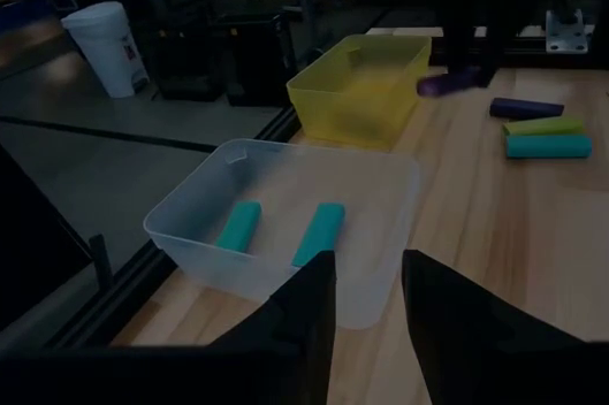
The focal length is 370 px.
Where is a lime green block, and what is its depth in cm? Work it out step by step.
Location: (562, 124)
Edge pixels: (504, 127), (581, 124)
Span in the image = sqrt((581 - 504)^2 + (127 - 124)^2) = 77 px
Actual span ≈ 7.5 cm
Depth = focal length * actual span / span in the image = 370 * 7.5 / 77 = 36.0 cm
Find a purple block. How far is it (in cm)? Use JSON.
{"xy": [514, 109], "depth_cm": 42.7}
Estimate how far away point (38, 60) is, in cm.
373.6
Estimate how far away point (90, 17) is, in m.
2.647
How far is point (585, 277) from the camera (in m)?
0.266
